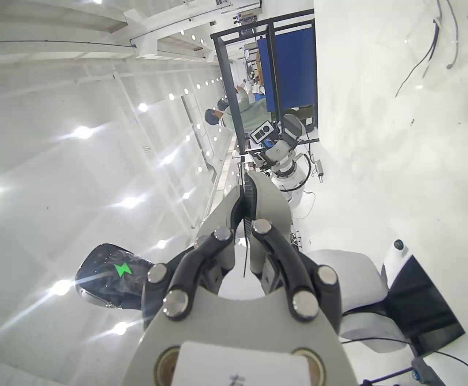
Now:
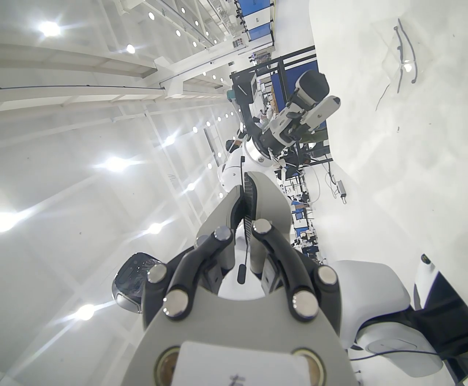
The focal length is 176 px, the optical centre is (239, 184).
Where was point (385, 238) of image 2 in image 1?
[356, 217]
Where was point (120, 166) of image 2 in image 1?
[87, 136]
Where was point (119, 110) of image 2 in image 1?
[84, 70]
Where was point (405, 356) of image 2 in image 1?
[377, 343]
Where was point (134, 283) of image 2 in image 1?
[99, 279]
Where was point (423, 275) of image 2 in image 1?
[393, 259]
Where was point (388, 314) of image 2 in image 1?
[366, 306]
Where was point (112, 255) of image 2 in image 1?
[85, 232]
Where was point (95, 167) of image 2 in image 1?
[59, 136]
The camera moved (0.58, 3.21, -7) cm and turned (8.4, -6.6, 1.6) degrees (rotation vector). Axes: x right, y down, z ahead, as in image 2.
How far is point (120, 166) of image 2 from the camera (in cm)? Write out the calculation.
Same point in image 1: (87, 136)
Lens distortion: too large to triangulate
Depth by eye ≈ 364.8 cm
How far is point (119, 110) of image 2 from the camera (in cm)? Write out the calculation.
Same point in image 1: (84, 70)
Lens distortion: too large to triangulate
Depth by eye ≈ 384.2 cm
